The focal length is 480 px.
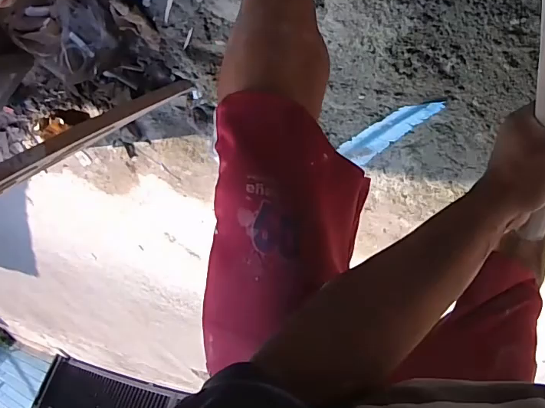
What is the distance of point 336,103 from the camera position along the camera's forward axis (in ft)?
3.50

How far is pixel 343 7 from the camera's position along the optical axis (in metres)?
0.78

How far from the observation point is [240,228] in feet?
1.40

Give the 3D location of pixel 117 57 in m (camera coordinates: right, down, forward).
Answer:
(-0.424, -0.342, 1.151)

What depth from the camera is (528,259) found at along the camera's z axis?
33.14 inches

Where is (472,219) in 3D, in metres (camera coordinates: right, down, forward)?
(0.157, 0.015, 0.354)

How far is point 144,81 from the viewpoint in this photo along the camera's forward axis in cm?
125.8

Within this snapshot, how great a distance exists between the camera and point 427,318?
14.01 inches

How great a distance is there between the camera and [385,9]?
2.546 ft

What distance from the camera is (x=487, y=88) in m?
0.83

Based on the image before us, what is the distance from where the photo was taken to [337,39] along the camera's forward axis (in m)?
0.86

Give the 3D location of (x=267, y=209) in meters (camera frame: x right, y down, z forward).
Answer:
(-0.005, 0.005, 0.415)
